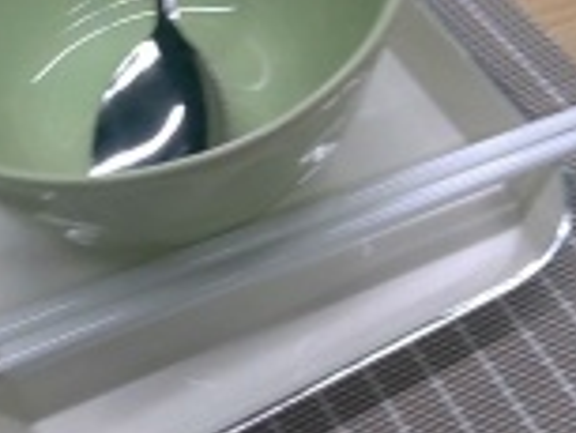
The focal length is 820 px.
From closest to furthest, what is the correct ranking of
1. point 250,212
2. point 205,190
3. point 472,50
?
point 205,190 < point 250,212 < point 472,50

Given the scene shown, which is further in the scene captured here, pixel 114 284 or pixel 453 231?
pixel 453 231

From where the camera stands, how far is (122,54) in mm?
231

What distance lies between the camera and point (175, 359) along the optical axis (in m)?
0.196

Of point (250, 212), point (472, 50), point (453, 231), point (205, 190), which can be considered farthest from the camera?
point (472, 50)

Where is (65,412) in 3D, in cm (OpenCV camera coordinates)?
(-5.3, 4.7, 18.9)

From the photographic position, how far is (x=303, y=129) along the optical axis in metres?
0.157

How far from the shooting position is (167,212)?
0.539 ft

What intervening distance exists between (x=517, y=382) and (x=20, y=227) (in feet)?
0.434

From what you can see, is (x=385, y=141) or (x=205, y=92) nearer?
(x=205, y=92)

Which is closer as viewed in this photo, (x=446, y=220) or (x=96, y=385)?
(x=96, y=385)

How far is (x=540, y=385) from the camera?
0.194 m

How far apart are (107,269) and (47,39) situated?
67 mm

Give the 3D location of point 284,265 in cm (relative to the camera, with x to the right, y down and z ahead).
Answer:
(-0.1, 1.2, 19.9)

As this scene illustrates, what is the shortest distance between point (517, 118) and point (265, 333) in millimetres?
82

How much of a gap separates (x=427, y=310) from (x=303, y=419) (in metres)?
0.041

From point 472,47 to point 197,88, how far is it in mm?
91

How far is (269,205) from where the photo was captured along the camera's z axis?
0.185m

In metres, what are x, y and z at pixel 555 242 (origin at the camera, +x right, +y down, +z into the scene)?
(0.061, 0.006, 0.192)

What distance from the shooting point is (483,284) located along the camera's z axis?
204mm

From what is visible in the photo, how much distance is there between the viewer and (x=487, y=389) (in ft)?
0.636

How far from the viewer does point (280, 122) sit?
0.148 metres

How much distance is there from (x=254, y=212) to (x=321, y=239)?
1.8 centimetres
